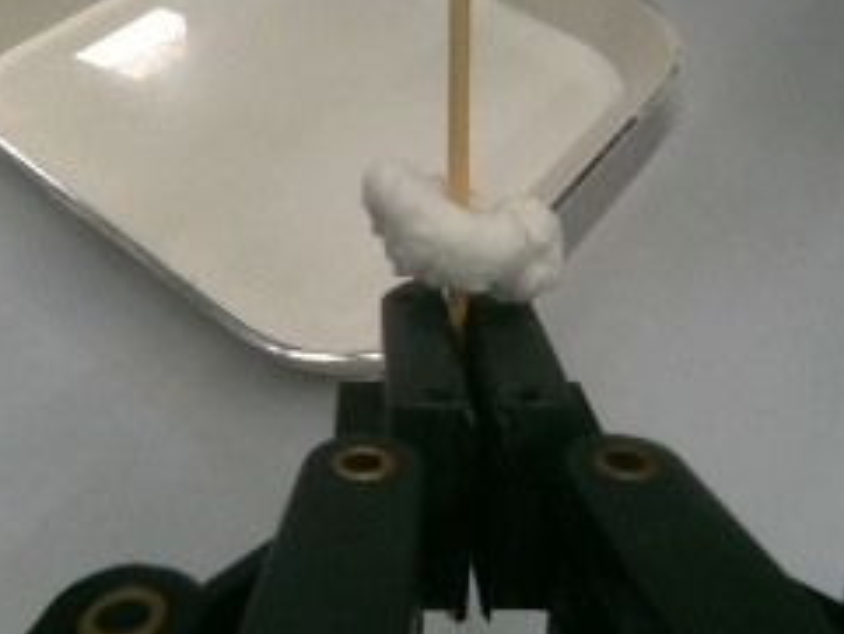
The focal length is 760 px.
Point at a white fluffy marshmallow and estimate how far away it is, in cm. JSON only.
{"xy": [481, 250], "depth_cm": 7.6}
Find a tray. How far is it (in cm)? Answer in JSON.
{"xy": [187, 61], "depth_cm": 20.3}
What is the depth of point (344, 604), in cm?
5.0
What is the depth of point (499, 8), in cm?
22.7
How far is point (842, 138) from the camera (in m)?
0.208
